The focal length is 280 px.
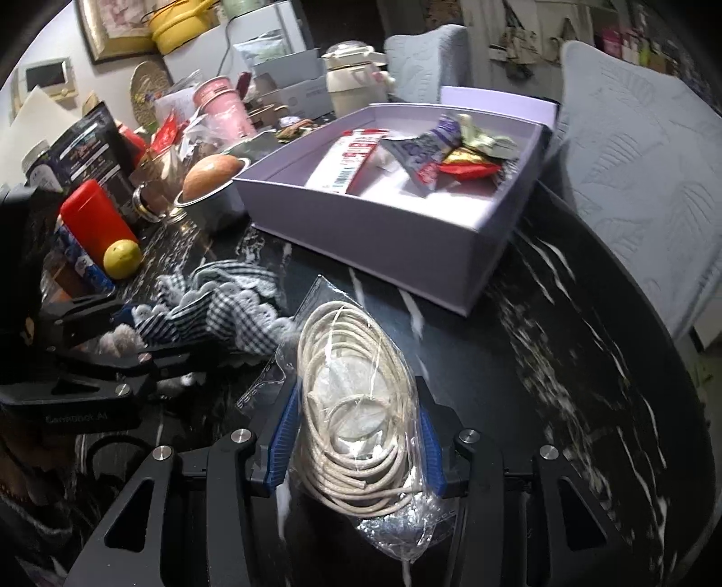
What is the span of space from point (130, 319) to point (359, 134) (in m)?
0.285

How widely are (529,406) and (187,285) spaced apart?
194mm

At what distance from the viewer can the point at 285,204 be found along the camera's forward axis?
0.189 metres

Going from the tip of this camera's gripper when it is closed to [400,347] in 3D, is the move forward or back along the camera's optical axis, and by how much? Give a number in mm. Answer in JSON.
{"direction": "forward", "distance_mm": 19}

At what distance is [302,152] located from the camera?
0.263m

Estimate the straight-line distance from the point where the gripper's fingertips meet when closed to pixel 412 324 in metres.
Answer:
0.049

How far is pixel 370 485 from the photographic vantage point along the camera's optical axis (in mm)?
87

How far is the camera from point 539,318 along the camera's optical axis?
0.137 m

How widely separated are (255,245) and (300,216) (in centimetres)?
7.6

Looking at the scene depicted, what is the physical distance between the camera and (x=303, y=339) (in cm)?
12.4

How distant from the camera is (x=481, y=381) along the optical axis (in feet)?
0.412

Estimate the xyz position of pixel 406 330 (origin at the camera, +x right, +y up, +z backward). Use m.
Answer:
(0.029, -0.012, -0.154)

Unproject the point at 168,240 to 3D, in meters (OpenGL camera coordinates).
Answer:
(-0.264, 0.095, -0.318)

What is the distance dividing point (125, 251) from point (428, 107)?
0.415 meters

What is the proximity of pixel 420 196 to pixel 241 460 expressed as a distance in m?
0.232

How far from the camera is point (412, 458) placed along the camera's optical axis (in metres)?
0.092

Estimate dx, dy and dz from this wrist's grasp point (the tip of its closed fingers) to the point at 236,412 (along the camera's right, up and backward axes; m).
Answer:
(-0.070, -0.024, -0.014)

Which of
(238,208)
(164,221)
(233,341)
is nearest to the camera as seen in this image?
(233,341)

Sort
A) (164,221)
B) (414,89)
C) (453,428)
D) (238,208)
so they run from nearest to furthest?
(453,428) < (238,208) < (164,221) < (414,89)

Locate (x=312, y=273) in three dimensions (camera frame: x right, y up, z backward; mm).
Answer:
(-31, 25, -199)

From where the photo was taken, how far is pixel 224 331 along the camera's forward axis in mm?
138

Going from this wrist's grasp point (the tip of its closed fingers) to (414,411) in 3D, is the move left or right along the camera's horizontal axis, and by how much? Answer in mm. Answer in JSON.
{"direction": "right", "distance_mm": 21}

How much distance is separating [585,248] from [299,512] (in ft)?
0.842

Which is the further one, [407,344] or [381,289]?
[381,289]

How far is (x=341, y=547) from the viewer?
0.090 meters

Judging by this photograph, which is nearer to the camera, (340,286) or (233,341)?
(233,341)
